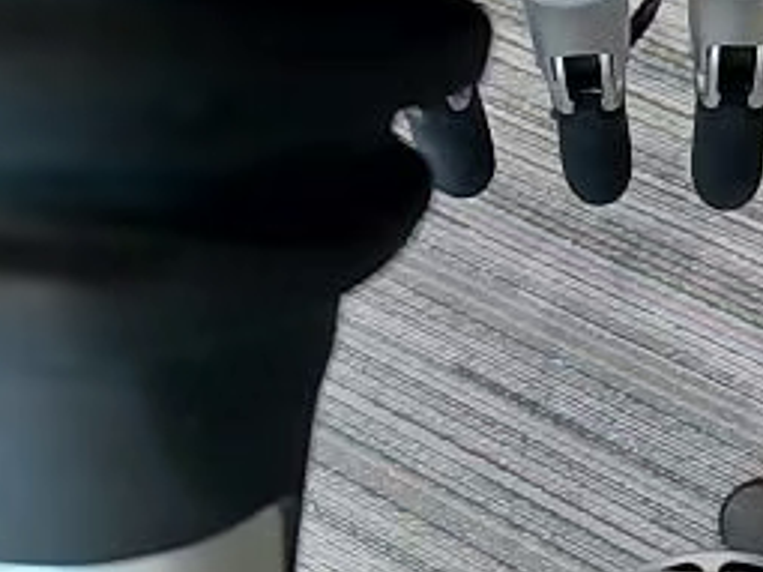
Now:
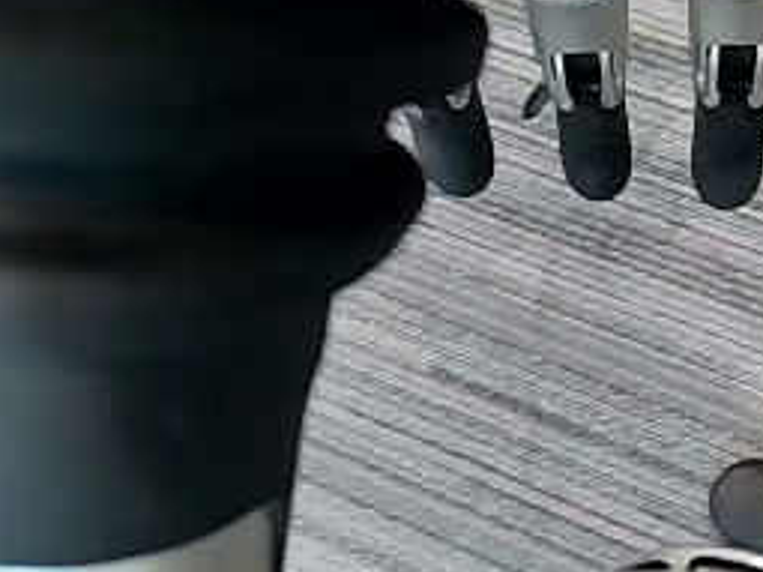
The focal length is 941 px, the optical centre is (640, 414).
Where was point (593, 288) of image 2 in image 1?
[618, 298]
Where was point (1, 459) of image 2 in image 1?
on the gripper
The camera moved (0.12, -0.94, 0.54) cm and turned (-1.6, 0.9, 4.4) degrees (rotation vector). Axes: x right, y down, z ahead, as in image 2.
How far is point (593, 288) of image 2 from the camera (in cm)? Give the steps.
In image 1: (618, 298)
Lens distortion: small
Corrected for the turn = (618, 298) rotated by (1.6, -0.9, -4.4) degrees = (593, 274)
Parallax in y = 274 - 288 = -14 px
Pixels from centre = 274 - 414 = -140 px
Depth = (focal length × move down - pixels from centre × move ahead) / parallax = (941 × (-0.94) - (-140) × 0.54) / (-14) = (-884.54 - (-75.6)) / (-14) = -808.94 / (-14) = 57.8 cm
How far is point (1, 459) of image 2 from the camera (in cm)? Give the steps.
In image 1: it moves with the camera, so can't triangulate
Depth by eye ≈ 5.3 cm
